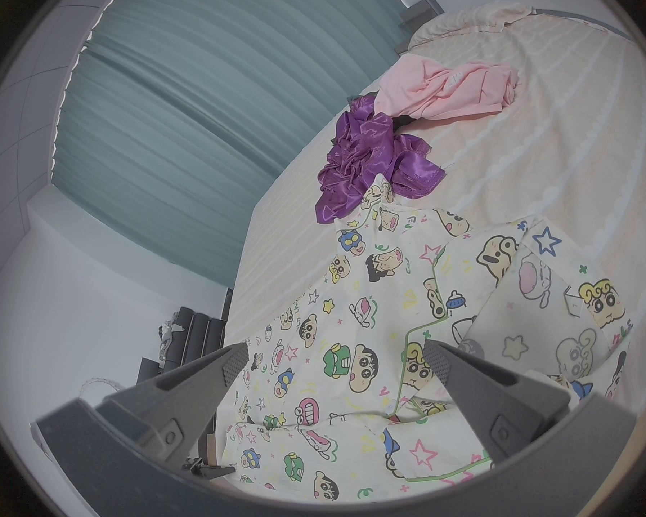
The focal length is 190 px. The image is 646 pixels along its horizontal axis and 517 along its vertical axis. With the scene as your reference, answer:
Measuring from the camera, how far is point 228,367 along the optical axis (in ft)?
0.240

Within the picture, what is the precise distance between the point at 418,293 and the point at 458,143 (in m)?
0.260

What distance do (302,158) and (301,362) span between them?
3.235 ft

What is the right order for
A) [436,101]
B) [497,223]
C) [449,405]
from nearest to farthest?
[449,405] → [497,223] → [436,101]

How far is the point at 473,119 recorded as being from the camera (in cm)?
21.7

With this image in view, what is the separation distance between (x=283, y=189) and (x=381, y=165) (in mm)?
700

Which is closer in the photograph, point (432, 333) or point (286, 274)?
point (432, 333)

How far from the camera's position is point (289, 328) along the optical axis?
0.346 metres

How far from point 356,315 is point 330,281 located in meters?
0.080

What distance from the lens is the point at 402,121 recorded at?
1.186 feet

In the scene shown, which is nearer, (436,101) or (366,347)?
(366,347)

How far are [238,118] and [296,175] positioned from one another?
32.58 inches

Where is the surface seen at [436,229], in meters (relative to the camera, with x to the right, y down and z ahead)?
(0.129, -0.033, 0.189)

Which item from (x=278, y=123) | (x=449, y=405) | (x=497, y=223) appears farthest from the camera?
(x=278, y=123)

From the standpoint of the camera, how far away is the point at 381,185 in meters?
0.290

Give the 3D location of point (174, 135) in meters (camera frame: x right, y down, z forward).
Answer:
(-1.170, -0.942, 1.047)

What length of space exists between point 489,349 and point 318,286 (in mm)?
262

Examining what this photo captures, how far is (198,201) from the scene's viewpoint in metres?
1.494

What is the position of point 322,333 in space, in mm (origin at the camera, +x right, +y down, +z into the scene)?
(-1, 115, 276)

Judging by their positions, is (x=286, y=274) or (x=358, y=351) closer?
(x=358, y=351)

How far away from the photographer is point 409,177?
271 mm

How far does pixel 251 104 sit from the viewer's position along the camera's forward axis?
3.417 ft

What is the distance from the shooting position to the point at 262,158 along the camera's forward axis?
1.336 metres
